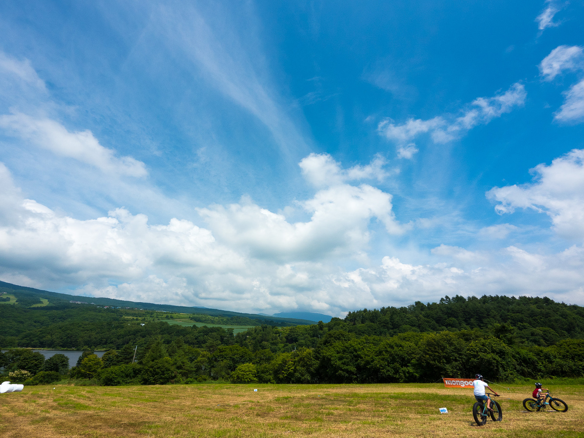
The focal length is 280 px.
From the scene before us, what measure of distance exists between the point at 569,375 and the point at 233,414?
196ft

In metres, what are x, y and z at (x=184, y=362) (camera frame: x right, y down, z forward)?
(-30.34, 40.50, 74.47)

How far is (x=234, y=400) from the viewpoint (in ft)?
91.4

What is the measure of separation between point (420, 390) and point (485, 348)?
69.7 ft

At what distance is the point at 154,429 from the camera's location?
15.2 m

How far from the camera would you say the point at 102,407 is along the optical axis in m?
22.4

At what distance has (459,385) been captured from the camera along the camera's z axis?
39.3 meters

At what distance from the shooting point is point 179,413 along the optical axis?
68.3ft

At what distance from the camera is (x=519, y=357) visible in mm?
50020

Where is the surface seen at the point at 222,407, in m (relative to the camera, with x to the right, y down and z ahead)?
(-6.28, 16.70, 23.59)

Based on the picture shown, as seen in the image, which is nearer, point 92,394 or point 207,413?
point 207,413

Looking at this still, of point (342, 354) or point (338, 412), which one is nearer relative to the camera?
point (338, 412)

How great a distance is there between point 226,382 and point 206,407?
57.4 metres

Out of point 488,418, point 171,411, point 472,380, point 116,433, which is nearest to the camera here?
point 116,433

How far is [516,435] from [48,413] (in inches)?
1181

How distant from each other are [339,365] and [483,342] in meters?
27.7

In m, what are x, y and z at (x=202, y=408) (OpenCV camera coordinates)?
(-7.86, 16.53, 23.07)

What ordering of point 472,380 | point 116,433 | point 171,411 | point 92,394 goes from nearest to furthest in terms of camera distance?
point 116,433 → point 171,411 → point 92,394 → point 472,380

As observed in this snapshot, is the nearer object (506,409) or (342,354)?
(506,409)

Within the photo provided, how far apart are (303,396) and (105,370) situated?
66.6 m

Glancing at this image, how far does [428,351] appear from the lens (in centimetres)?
5416

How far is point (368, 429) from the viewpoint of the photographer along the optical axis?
1518 cm

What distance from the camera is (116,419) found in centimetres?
1790
